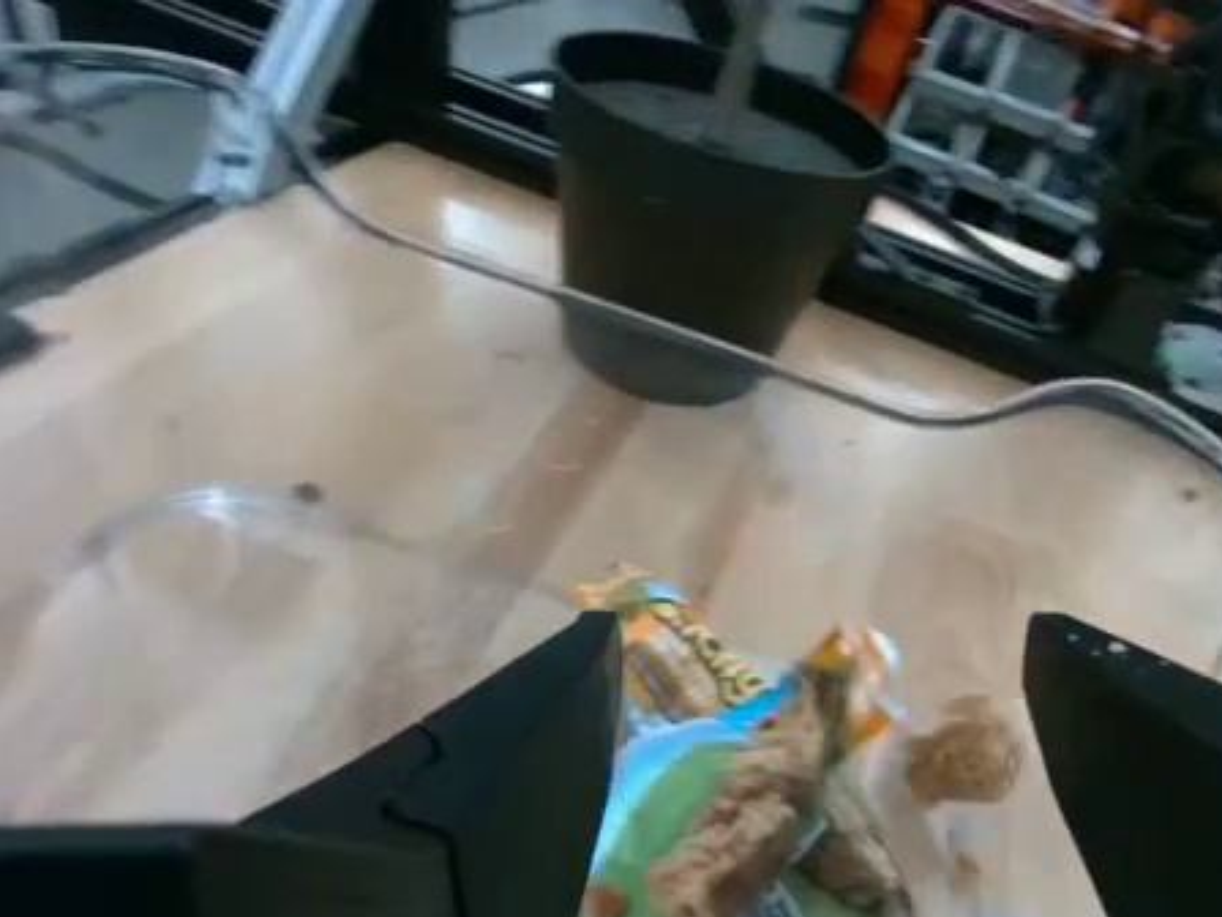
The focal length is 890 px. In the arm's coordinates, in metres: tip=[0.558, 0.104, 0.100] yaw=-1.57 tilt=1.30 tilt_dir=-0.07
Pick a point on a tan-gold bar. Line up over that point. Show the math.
Tan-gold bar: at (721, 738)
Where the gripper would land: (712, 875)
Gap right in the picture ~ 0.001 m
Gap up in the picture ~ 0.026 m
Picture right, in the arm's axes = (cos(yaw), sin(yaw)) = (cos(-1.57), sin(-1.57)) = (0.001, -1.000)
Picture up, in the arm's axes = (-sin(yaw), cos(yaw)) = (1.000, 0.001)
Move = gap right * picture right + gap up * picture up = 0.001 * (0.001, -1.000) + 0.026 * (1.000, 0.001) = (0.026, -0.001) m
New position = tip + move = (0.558, 0.104) + (0.026, -0.001) = (0.584, 0.103) m
Distance to move = sqrt(0.026**2 + (-0.001)**2) = 0.026 m
Lined up before the move (within 0.02 m)? 0.026 >= 0.02, so no
